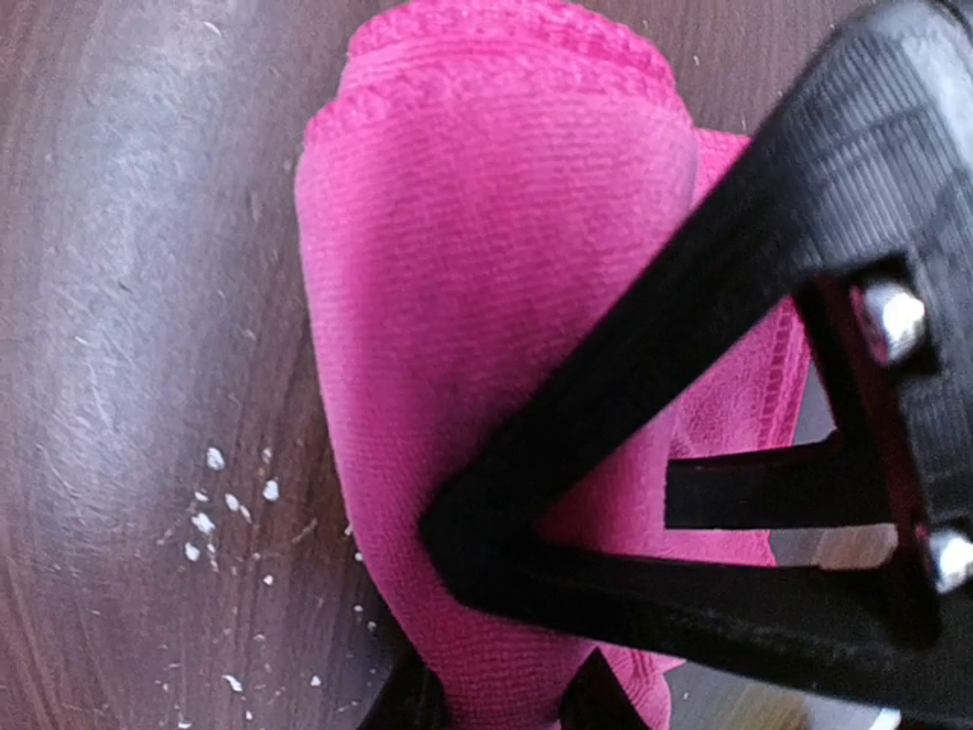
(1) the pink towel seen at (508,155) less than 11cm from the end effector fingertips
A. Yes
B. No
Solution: A
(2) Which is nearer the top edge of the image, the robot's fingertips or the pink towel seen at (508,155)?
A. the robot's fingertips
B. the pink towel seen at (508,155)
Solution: B
